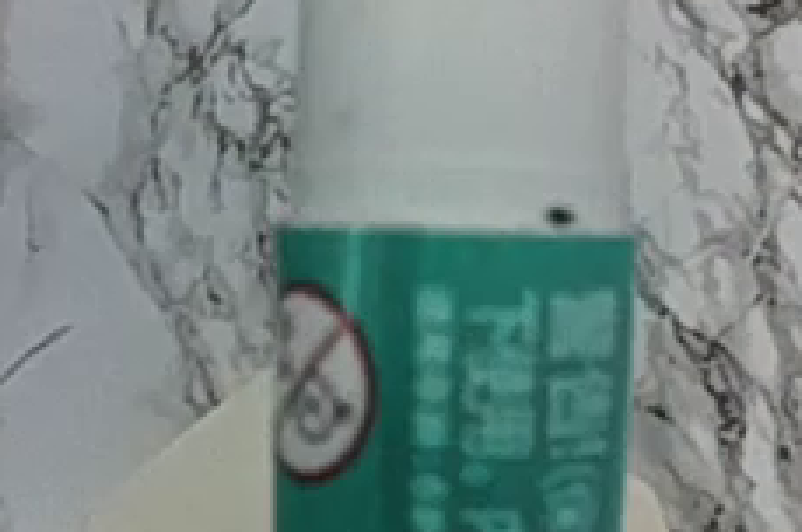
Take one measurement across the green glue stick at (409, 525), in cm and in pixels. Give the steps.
Actual size: about 1.7 cm
Endpoints: (278, 522), (618, 530)
Apparent size = sqrt((618 - 278)^2 + (530 - 522)^2) = 340 px
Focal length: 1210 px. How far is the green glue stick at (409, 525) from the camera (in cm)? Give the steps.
Distance = focal length * actual size / apparent size = 1210 * 1.7 / 340 = 6.0 cm
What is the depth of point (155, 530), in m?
0.325
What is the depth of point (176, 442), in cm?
33.5
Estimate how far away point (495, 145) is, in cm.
5.6
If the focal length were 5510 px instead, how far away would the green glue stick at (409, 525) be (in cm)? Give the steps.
Distance = focal length * actual size / apparent size = 5510 * 1.7 / 340 = 27.6 cm
